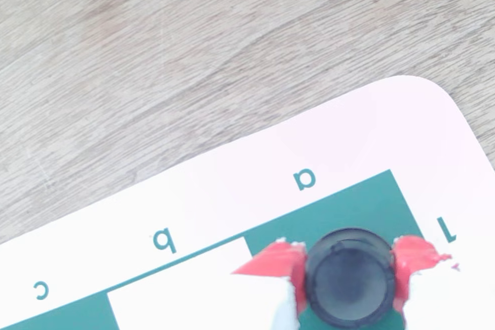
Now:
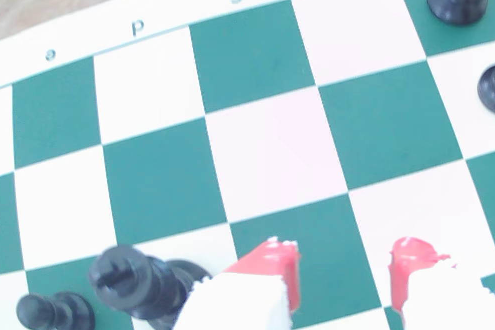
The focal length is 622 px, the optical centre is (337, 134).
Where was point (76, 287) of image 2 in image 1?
out of view
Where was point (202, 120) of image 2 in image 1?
out of view
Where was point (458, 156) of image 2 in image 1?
out of view
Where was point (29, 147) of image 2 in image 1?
out of view
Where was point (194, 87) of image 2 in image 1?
out of view
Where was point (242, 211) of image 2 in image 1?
out of view
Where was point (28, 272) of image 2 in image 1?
out of view
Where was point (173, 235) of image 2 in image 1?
out of view
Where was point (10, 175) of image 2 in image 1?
out of view
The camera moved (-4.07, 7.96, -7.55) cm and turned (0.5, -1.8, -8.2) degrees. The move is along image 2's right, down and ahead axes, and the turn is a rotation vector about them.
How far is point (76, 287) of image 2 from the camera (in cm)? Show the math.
Same point in image 1: out of view, so can't triangulate
Estimated depth ~ 17.7 cm
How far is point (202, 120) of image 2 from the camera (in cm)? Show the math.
Same point in image 1: out of view, so can't triangulate
Estimated depth ~ 19.7 cm
